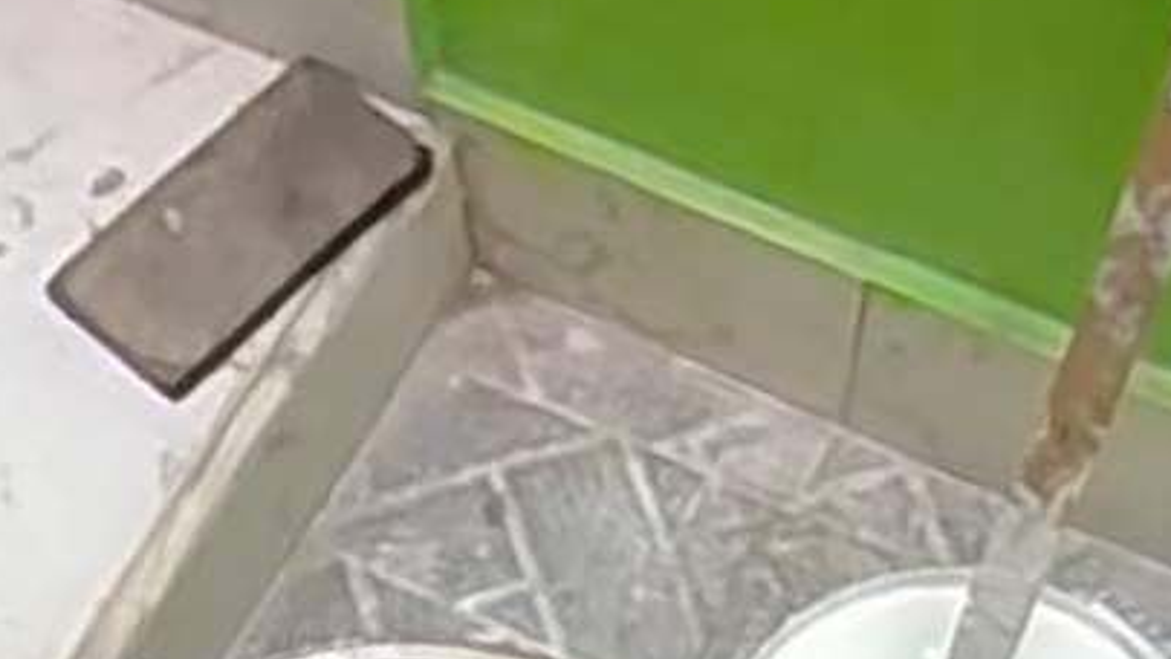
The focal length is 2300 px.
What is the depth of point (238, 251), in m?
0.699
